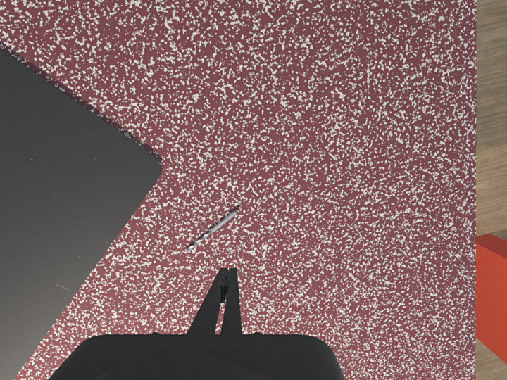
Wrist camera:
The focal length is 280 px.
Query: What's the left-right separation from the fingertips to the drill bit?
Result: 2.1 centimeters to the left
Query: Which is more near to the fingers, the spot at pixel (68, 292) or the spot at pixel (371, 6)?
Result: the spot at pixel (68, 292)
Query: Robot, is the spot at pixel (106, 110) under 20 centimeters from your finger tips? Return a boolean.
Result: true
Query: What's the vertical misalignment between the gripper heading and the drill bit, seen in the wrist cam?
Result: 0.8 centimeters up
